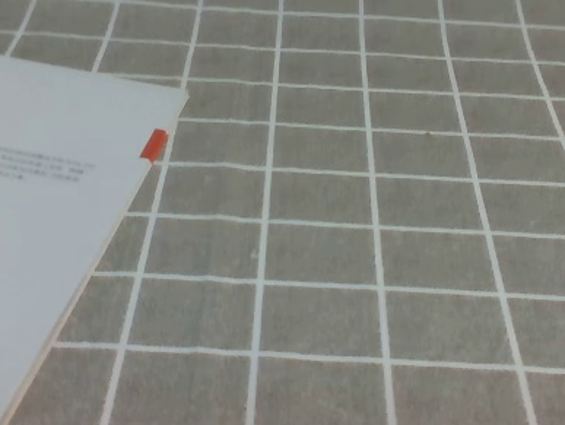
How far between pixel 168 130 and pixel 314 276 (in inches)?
4.81

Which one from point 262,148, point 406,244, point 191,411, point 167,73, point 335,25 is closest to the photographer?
point 191,411

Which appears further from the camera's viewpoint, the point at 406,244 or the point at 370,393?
the point at 406,244

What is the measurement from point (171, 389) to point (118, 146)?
152 millimetres

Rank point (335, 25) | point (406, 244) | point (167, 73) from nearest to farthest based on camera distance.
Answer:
point (406, 244), point (167, 73), point (335, 25)

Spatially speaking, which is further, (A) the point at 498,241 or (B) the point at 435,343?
(A) the point at 498,241

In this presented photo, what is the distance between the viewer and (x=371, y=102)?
46.7 centimetres

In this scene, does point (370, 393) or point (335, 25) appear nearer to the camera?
point (370, 393)

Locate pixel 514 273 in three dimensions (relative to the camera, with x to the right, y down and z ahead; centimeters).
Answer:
(9.6, 2.5, 36.6)

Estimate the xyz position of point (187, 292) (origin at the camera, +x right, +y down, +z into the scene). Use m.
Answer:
(-0.037, 0.032, 0.346)

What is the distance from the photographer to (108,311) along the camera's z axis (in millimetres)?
336

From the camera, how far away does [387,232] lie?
0.38 m

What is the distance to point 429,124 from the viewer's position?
453mm

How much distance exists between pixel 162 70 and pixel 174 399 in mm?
228

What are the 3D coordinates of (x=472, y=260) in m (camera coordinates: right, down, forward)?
(0.080, 0.020, 0.371)

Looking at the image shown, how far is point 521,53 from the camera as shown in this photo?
1.690 ft

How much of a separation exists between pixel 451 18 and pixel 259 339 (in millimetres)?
294

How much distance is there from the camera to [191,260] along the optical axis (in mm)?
362

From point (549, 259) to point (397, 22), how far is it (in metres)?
0.21

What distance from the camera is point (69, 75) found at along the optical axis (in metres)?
0.47

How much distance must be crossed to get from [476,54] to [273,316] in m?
0.25

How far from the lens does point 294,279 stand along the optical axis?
0.35 metres

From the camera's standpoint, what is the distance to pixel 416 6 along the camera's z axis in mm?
554
